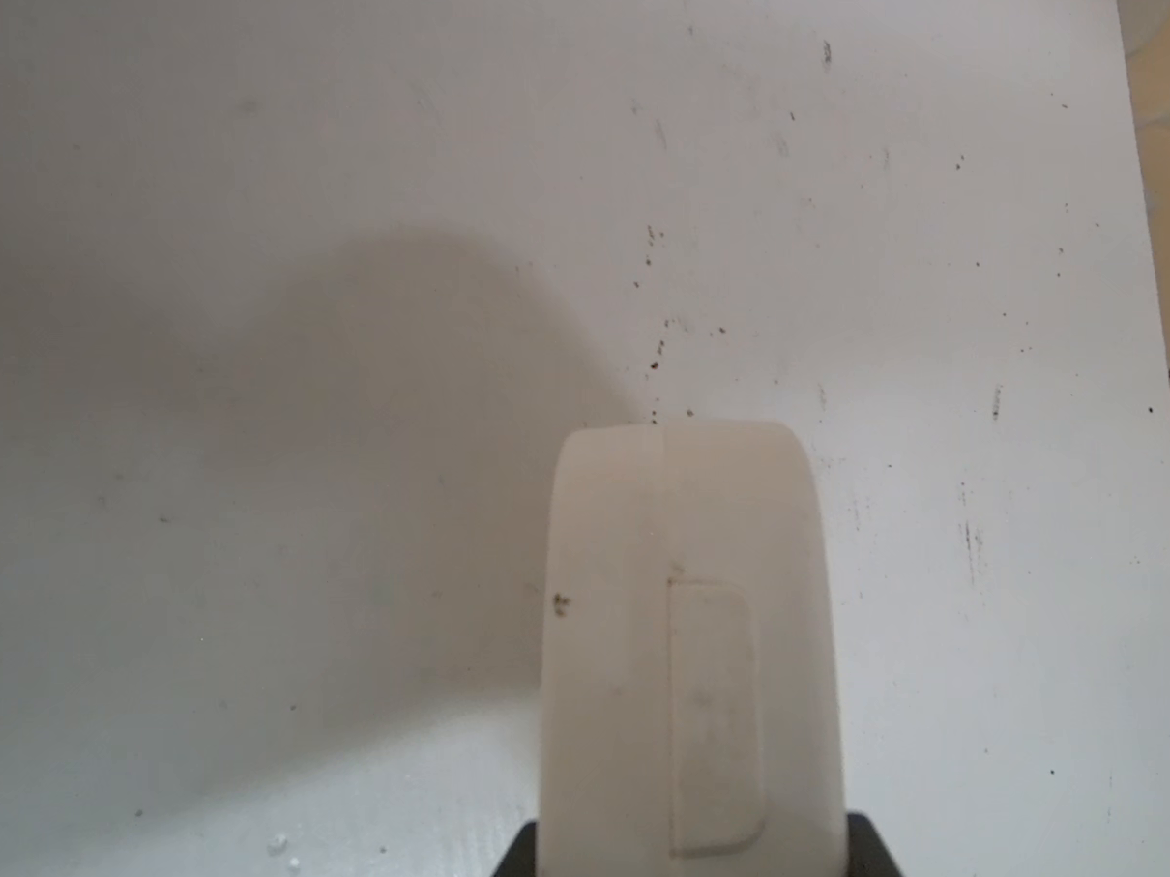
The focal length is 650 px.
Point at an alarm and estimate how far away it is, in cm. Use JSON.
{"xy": [694, 729], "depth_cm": 8.0}
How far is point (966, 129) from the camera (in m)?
0.309
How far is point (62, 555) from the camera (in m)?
0.120
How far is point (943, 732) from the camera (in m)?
0.255
